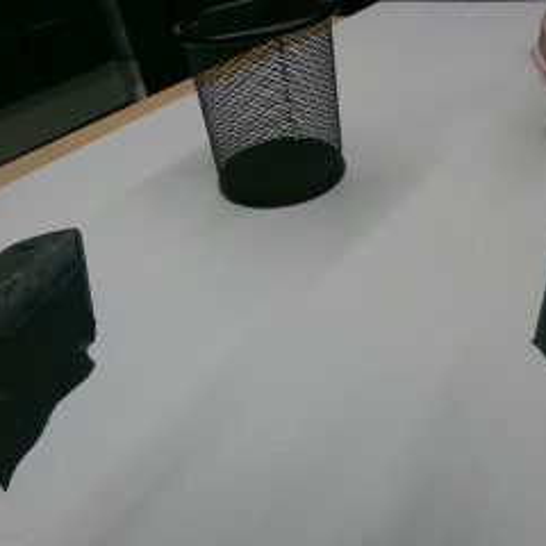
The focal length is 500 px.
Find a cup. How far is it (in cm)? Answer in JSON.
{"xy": [258, 42], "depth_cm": 23.6}
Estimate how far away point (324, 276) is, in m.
0.241
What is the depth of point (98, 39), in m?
1.785
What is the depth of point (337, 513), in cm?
15.1
